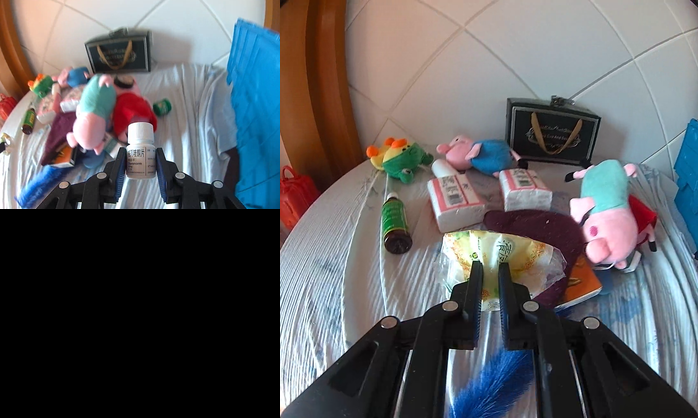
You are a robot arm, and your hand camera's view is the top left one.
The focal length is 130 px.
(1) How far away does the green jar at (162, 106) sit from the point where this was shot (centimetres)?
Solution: Approx. 36 cm.
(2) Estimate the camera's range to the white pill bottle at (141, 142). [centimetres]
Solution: Approx. 11 cm.
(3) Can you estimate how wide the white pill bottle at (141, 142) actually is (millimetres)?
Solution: Approx. 26 mm.
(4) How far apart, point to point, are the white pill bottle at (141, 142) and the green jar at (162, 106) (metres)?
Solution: Approx. 0.26 m.
